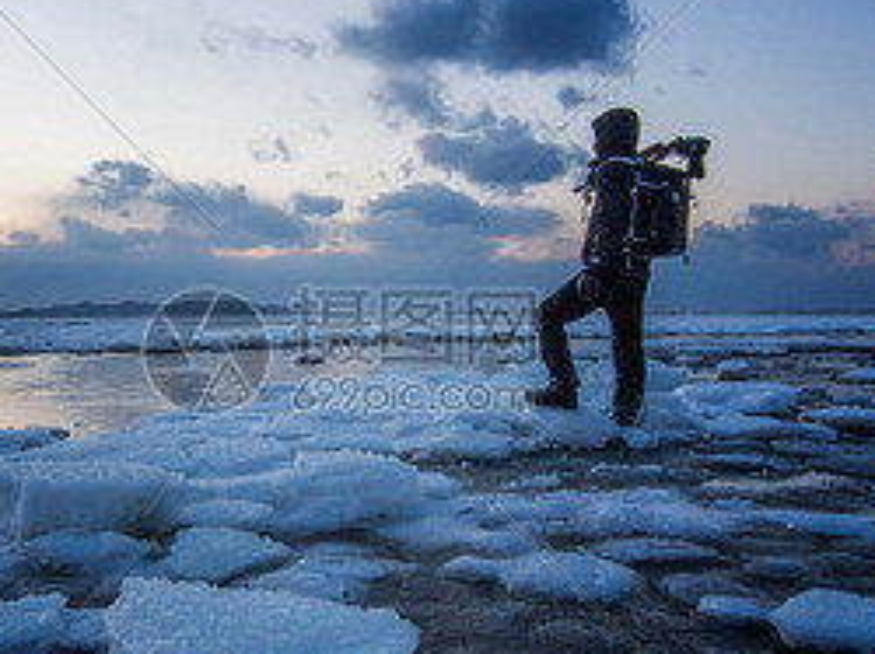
### From the camera, how far is the dark jacket?
Approx. 4.72 meters.

### Please work out how wide the person located at (603, 281) is.
Approx. 0.54 meters.

### The dark jacket — real length?
Approx. 0.90 meters.

### Longest visible extent of the person located at (603, 281)?
Approx. 1.71 meters.

### Between the dark pant located at (624, 330) and the dark jacket located at (610, 197), what's the distance?
Approx. 0.74 meters.

